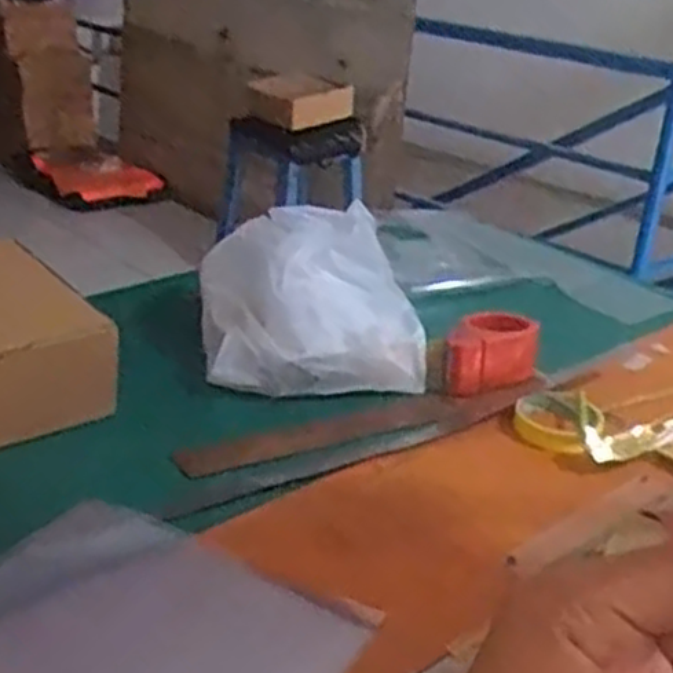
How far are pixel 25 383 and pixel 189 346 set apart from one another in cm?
34.5

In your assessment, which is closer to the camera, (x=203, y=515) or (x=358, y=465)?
(x=203, y=515)

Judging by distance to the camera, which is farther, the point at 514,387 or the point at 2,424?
the point at 514,387

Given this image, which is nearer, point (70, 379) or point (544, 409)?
point (70, 379)

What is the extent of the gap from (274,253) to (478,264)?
19.90 inches

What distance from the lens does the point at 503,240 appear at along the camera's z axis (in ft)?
5.235

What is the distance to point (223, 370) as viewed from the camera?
3.437ft

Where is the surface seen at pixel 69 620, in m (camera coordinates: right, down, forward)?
(-0.201, 0.213, 0.746)

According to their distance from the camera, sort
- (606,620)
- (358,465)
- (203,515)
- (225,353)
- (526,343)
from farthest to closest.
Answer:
(526,343)
(225,353)
(358,465)
(203,515)
(606,620)

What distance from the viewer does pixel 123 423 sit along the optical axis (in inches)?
41.64

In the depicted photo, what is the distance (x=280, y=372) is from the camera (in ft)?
3.470

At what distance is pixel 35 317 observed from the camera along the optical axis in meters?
1.172

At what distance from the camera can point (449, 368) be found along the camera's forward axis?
3.561 feet

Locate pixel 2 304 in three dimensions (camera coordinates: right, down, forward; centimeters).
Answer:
(-38.9, -3.7, 114.2)

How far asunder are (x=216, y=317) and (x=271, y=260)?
0.291 feet

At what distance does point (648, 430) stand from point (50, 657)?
0.645 metres

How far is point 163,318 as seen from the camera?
128.8 centimetres

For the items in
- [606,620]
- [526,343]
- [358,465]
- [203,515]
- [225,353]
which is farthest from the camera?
[526,343]

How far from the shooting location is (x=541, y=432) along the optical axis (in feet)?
3.373

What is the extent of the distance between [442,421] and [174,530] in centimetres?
33.7

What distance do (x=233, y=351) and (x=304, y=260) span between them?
152mm

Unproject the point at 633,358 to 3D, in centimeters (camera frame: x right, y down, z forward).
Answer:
(35.9, 2.6, 120.6)

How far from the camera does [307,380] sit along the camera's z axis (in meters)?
1.072
